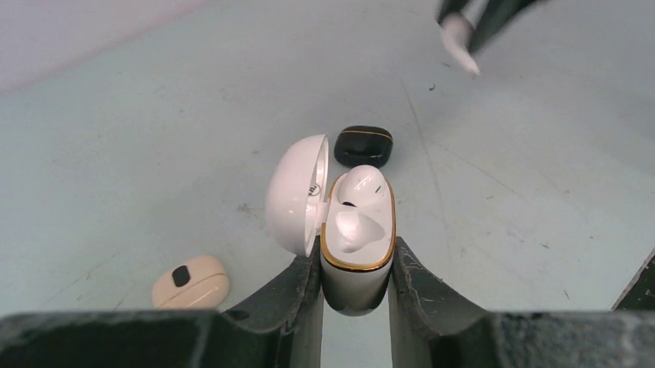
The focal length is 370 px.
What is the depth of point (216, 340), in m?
0.04
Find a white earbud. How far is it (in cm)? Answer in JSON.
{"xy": [362, 188], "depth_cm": 12.3}
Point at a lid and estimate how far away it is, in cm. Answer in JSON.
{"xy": [294, 201], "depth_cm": 10.1}
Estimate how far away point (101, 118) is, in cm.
44.8
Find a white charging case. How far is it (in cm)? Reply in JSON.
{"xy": [357, 229], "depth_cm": 11.2}
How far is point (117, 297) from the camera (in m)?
0.29
